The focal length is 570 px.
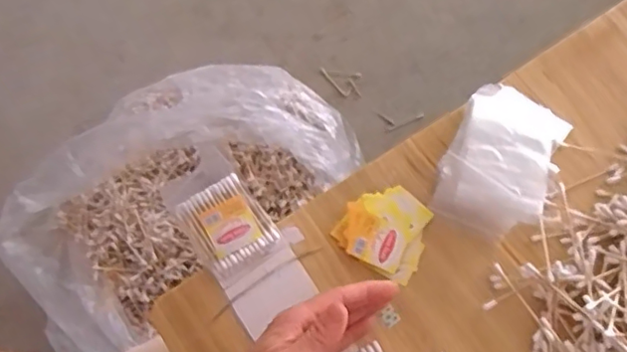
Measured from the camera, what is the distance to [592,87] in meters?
0.498

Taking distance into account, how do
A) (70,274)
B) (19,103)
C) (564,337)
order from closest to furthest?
(564,337), (70,274), (19,103)

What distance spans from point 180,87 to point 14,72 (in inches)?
14.89

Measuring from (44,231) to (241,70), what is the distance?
15.81 inches

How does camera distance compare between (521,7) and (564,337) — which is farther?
(521,7)

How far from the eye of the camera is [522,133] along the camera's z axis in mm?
443

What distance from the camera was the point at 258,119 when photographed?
80.9 centimetres

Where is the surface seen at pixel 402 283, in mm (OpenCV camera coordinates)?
(69, 84, 445)

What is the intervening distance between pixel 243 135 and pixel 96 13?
0.475 meters

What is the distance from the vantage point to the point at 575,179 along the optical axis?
0.467 m

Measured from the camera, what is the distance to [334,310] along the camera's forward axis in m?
0.368

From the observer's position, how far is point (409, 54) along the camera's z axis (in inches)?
43.40

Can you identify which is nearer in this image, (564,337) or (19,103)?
(564,337)

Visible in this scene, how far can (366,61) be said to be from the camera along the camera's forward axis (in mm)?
1093

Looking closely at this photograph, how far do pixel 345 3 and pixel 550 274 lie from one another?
0.803 m

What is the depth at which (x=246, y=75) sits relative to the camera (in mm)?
974

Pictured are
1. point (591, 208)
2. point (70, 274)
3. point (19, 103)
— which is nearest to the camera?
point (591, 208)

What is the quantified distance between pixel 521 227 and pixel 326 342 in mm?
192

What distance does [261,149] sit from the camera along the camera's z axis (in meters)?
0.865

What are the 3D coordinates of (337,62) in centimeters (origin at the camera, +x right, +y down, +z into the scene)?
(4.7, -21.6, 108.5)

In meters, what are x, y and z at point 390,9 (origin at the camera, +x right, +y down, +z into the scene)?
(0.149, -0.322, 1.101)

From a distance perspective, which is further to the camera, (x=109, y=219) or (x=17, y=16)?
(x=17, y=16)

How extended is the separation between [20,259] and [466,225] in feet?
2.098
